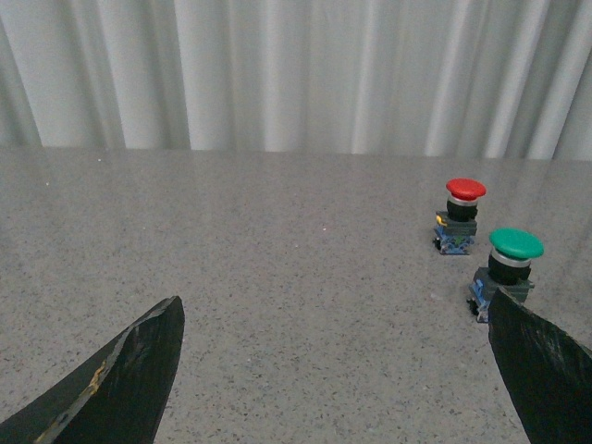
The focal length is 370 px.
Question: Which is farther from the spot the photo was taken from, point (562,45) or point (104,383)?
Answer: point (562,45)

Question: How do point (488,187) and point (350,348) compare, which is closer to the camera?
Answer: point (350,348)

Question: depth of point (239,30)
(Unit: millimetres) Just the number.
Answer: 623

